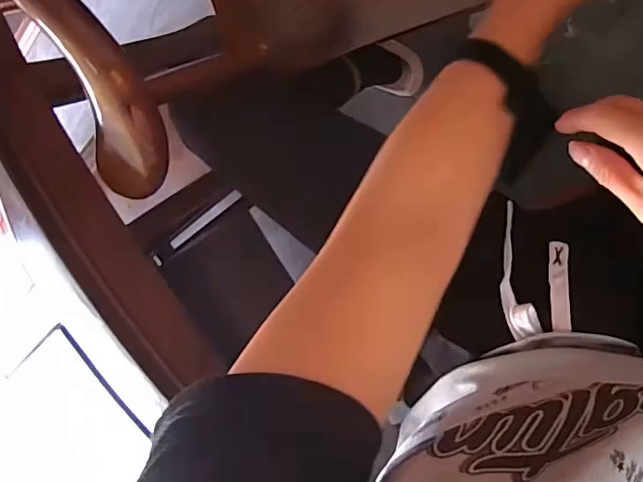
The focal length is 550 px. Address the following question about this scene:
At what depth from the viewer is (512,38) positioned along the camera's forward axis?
32.3 cm

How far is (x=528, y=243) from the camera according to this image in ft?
1.278

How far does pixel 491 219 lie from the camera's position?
43.5cm

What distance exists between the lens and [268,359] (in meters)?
0.221

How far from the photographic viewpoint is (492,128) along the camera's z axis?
0.306 m

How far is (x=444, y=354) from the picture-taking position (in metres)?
0.370

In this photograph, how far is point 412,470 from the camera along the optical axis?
20.1cm

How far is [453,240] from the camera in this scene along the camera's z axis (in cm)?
28.6
